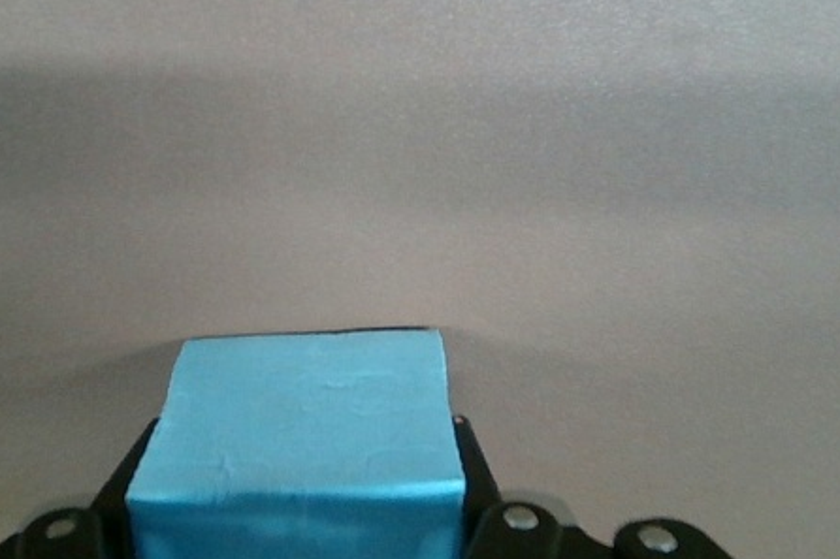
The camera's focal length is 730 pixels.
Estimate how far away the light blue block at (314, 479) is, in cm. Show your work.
Physical size ≈ 5.6 cm
Endpoints: (134, 479), (464, 479)
Size in pixels = 464 - 134 = 330 px
Distance from the camera = focal length * physical size / size in pixels = 730 * 5.6 / 330 = 12.4 cm
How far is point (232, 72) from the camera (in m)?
0.164
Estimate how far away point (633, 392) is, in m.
0.186
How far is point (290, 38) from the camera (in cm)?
16.3
